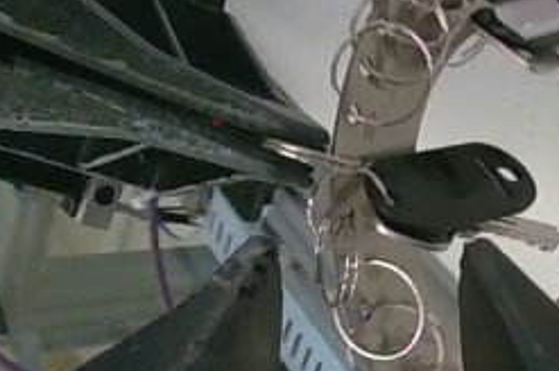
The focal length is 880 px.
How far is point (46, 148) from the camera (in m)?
0.227
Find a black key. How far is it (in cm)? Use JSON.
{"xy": [433, 195], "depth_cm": 19.1}
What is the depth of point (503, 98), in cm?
36.8
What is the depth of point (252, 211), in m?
0.508
